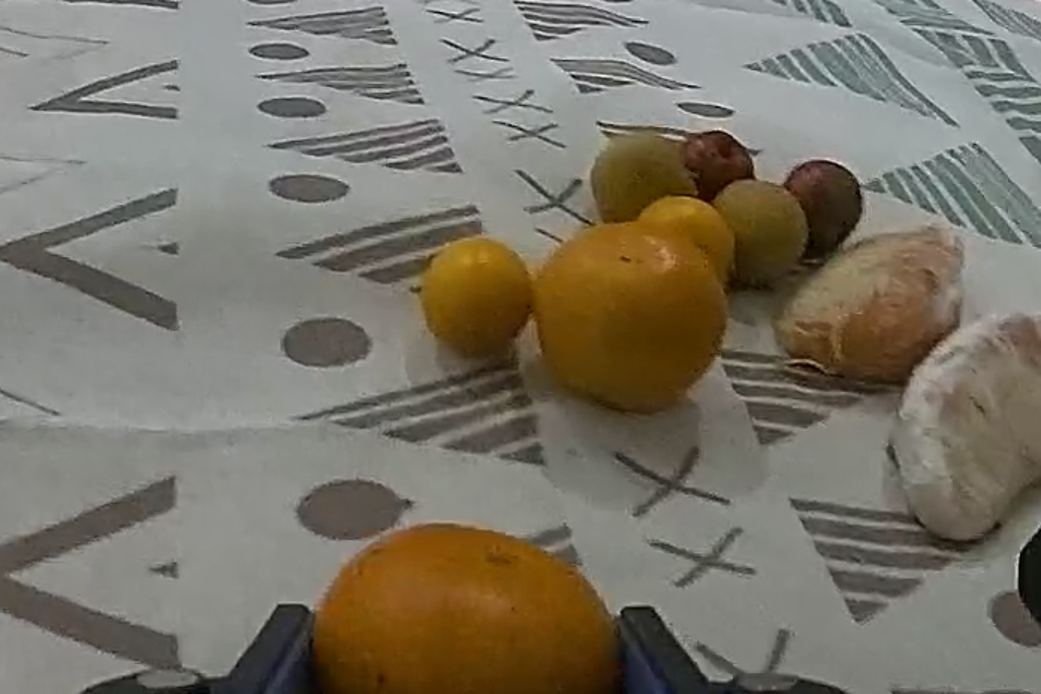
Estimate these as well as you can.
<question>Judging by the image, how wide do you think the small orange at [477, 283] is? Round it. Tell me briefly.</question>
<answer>The real width of the small orange at [477, 283] is roughly 1 in.</answer>
